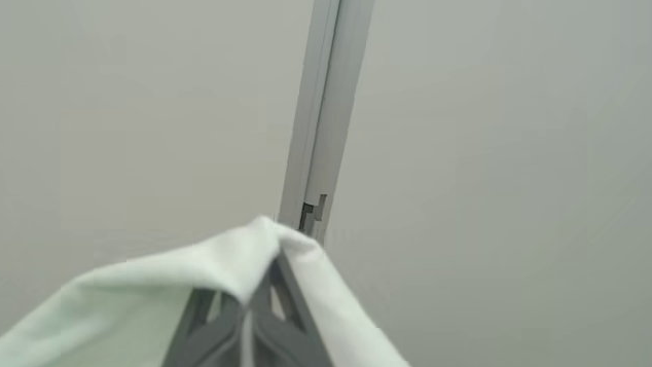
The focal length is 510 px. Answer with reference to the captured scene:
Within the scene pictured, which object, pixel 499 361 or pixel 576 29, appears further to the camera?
pixel 499 361

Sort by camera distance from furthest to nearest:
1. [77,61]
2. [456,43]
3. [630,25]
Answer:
1. [630,25]
2. [456,43]
3. [77,61]

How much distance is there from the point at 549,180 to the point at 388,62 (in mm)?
298

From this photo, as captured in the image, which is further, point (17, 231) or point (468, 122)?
point (468, 122)

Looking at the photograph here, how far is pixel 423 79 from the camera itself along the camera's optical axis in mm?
610

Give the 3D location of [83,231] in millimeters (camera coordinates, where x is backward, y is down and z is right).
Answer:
(-502, 51, -256)

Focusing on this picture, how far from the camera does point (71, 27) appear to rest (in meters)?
0.45

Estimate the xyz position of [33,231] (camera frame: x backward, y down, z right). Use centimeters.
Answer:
(-48.2, 4.9, -30.1)

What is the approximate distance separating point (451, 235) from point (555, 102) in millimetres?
212

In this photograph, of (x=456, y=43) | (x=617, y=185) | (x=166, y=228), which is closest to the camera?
(x=166, y=228)

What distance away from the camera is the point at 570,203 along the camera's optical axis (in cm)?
74.9

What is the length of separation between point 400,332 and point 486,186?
0.23 meters

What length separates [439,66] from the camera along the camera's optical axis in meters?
0.61

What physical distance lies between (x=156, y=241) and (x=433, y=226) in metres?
0.35

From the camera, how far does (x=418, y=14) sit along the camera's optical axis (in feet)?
1.92

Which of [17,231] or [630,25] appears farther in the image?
[630,25]

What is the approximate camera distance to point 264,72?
536 mm

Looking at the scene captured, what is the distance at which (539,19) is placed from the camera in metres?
0.65

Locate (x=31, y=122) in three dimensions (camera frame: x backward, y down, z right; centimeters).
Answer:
(-45.7, -6.0, -28.4)

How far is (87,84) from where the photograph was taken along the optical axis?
18.52 inches

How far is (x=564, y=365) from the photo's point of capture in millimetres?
851

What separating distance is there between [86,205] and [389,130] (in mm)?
351
